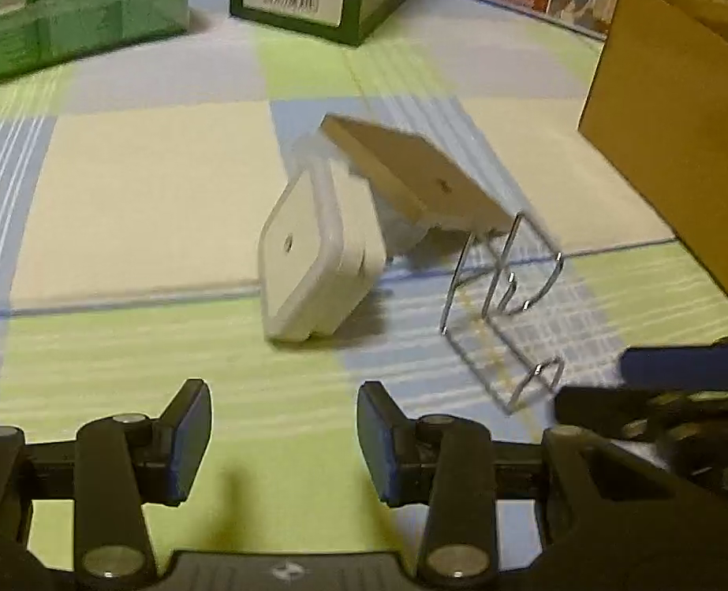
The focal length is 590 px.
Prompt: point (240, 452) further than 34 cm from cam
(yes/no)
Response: no

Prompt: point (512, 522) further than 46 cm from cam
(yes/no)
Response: no

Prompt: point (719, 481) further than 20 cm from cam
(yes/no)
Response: no

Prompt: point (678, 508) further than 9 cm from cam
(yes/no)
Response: no

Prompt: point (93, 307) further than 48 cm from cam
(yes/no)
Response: no

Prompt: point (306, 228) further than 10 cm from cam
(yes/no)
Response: yes

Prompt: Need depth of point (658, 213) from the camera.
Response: The camera is 37.0 cm from point (658, 213).

